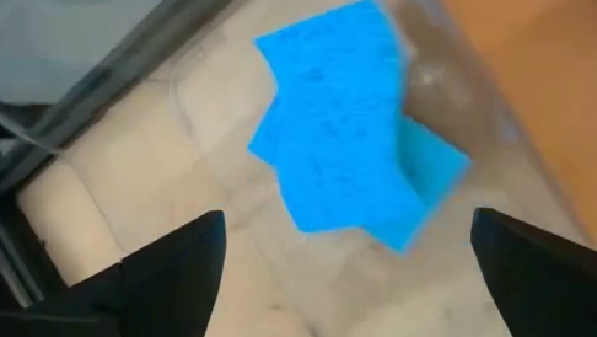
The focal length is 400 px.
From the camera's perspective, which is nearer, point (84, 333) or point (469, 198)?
point (84, 333)

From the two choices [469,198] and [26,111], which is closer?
[469,198]

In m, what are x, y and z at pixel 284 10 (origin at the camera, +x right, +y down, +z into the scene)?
(-0.008, -0.091, 0.225)

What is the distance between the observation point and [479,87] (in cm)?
20.0

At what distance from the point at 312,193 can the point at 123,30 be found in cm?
17.3

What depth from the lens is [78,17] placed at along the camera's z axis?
10.68 inches

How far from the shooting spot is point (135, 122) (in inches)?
10.70

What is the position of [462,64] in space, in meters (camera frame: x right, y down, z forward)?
(0.085, -0.053, 0.200)

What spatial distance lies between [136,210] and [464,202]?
0.216 meters

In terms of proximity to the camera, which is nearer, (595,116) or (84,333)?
(84,333)

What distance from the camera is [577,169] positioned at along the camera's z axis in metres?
0.192

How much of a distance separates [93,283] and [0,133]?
28.9 centimetres

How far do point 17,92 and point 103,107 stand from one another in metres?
0.071

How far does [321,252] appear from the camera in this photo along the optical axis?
24.5cm

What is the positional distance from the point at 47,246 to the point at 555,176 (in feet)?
1.146

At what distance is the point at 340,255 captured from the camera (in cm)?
24.1

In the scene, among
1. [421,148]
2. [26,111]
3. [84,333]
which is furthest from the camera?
[26,111]

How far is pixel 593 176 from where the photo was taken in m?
0.190

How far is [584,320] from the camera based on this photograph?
0.068 meters

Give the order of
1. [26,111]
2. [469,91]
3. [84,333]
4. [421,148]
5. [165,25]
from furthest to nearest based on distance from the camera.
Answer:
[26,111]
[165,25]
[469,91]
[421,148]
[84,333]

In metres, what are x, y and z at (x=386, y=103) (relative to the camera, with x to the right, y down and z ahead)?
(0.037, -0.027, 0.165)

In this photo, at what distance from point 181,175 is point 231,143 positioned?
4.4 cm

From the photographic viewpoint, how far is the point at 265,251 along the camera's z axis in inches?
10.14
